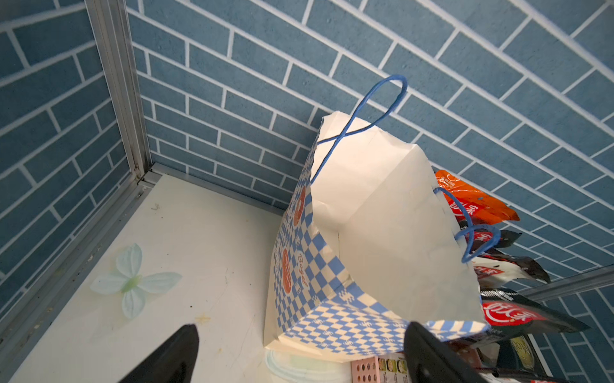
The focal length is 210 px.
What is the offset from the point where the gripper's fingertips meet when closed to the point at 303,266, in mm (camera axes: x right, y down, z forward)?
(2, 9, 120)

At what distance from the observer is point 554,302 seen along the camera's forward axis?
26.83 inches

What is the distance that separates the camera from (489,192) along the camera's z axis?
460mm

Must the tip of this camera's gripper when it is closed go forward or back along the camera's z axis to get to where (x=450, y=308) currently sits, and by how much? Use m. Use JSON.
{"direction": "forward", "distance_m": 0.149}

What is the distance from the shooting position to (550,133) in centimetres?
36.2

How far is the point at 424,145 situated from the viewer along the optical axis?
0.405 metres

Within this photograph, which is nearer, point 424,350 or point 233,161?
point 424,350

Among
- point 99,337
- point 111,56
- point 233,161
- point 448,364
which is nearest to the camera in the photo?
point 448,364

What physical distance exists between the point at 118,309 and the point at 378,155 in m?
0.486

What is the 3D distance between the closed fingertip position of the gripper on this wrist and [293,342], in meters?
0.255

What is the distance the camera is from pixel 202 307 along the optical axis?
0.368 metres

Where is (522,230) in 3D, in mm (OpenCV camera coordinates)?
(549, 63, 532)

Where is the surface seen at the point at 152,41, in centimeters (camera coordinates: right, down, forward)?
(-23.6, -24.2, 34.3)

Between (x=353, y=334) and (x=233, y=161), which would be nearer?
(x=353, y=334)

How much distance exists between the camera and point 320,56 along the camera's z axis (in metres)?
0.328

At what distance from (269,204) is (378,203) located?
270 millimetres

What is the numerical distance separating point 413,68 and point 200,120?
386 mm

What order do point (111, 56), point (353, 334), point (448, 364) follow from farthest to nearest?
point (111, 56), point (353, 334), point (448, 364)

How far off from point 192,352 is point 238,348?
0.310 meters

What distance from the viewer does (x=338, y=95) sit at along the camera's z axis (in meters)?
0.363

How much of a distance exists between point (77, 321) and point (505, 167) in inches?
29.70

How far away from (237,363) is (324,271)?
26.9cm

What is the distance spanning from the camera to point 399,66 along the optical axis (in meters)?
0.323

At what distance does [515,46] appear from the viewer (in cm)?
28.9

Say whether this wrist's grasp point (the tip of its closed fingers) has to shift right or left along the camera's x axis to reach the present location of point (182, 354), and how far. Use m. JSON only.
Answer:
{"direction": "left", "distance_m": 0.047}

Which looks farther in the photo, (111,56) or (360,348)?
(111,56)

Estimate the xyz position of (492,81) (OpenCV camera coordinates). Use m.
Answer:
(0.285, -0.170, 0.320)
